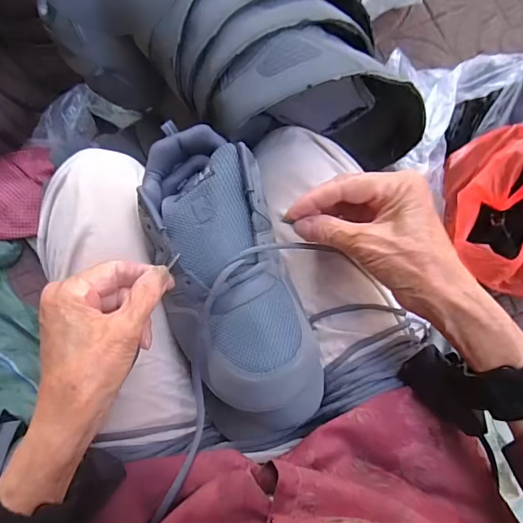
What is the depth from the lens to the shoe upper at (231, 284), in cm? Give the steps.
Edges: (172, 125), (279, 438)
Physical span across the view ≈ 27.4 cm
Span in pixels = √((279 − 172)² + (438 − 125)²) = 331 px
Focal length ≈ 430 px
Distance from the camera = focal length × physical span ÷ span in pixels = 430 × 27.4 ÷ 331 = 35.6 cm
